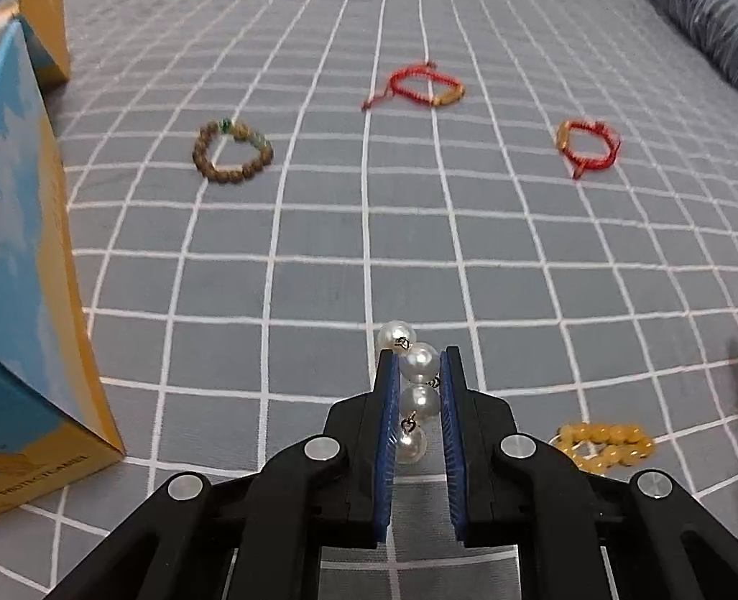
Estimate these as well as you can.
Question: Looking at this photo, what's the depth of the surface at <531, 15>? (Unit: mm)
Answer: 530 millimetres

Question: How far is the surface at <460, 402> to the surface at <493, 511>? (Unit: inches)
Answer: 1 inch

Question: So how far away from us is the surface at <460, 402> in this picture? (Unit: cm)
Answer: 9 centimetres

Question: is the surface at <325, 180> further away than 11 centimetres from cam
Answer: Yep

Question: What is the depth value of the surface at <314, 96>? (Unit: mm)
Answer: 324 millimetres

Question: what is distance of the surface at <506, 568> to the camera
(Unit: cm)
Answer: 15 centimetres

